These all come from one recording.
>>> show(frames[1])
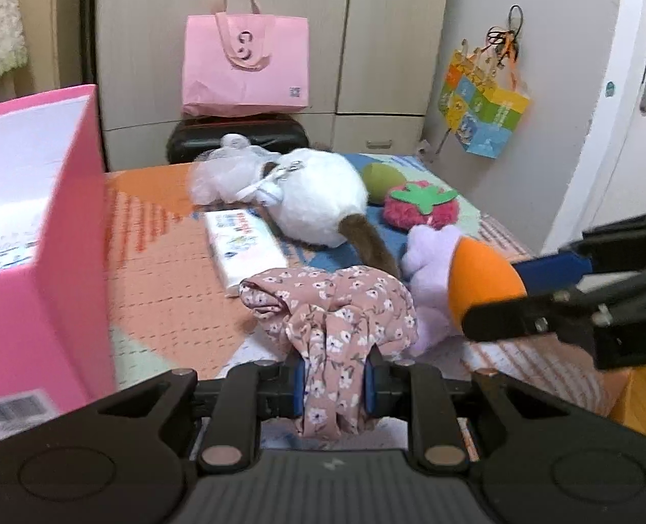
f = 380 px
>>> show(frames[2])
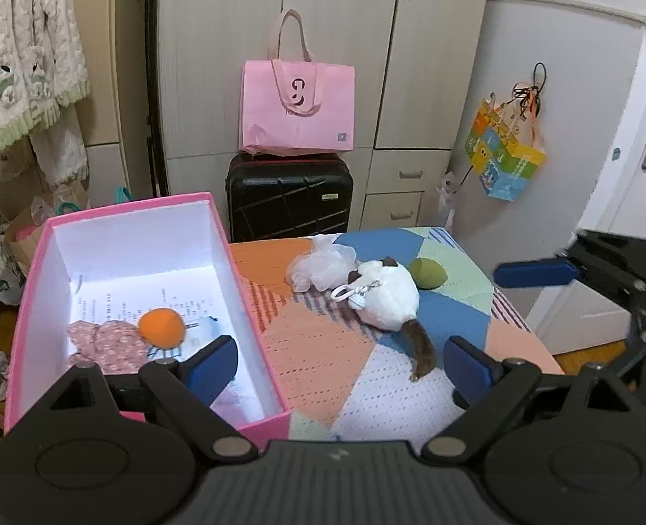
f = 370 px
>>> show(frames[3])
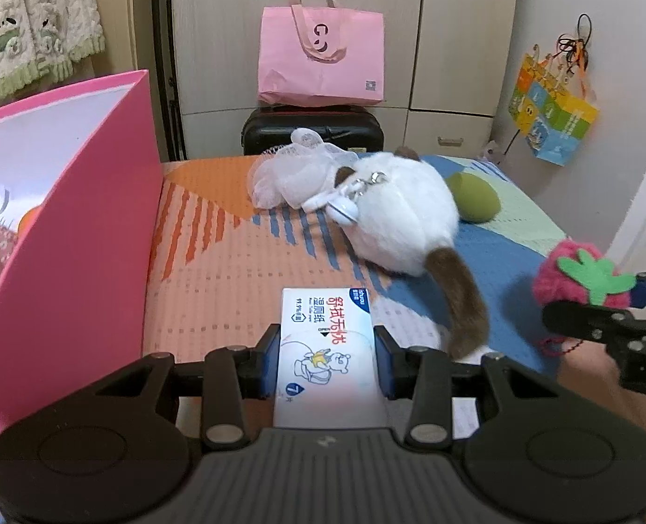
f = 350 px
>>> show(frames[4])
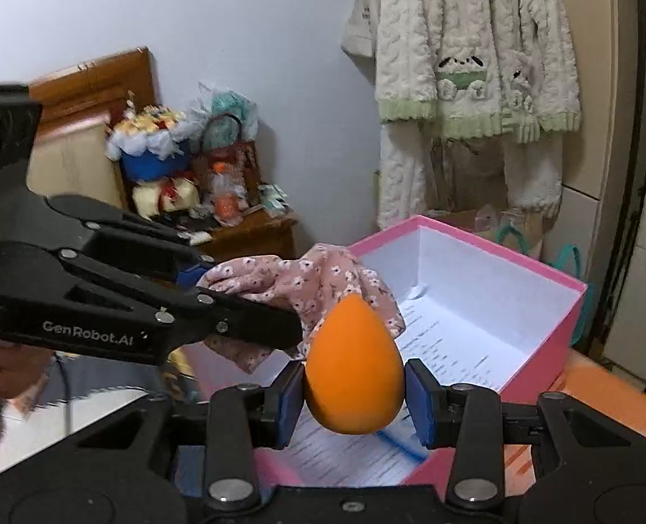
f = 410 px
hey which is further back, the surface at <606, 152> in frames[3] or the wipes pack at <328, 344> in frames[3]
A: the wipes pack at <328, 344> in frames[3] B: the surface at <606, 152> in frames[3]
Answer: B
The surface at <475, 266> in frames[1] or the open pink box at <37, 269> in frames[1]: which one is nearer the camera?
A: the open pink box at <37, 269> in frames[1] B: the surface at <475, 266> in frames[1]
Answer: A
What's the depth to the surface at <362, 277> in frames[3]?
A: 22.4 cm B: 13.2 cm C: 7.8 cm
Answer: A
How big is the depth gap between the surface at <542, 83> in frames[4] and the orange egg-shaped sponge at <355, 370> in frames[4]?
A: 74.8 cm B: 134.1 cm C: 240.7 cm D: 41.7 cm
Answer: A
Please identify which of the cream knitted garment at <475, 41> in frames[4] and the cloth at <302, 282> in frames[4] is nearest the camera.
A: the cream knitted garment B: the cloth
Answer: B
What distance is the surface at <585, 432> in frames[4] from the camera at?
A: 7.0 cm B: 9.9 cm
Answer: A
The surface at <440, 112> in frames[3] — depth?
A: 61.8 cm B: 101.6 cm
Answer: B
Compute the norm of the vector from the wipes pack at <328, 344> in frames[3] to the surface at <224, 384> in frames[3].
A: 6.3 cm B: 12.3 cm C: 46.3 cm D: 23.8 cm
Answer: A
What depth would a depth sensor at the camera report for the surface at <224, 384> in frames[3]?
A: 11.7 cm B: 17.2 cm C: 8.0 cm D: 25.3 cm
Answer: C
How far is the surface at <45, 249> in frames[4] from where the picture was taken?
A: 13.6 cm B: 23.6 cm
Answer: A
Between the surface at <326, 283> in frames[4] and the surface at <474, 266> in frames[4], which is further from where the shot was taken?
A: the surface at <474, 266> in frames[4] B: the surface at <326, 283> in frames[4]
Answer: A
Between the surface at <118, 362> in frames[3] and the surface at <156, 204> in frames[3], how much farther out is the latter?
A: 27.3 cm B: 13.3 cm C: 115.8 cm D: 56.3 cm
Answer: B
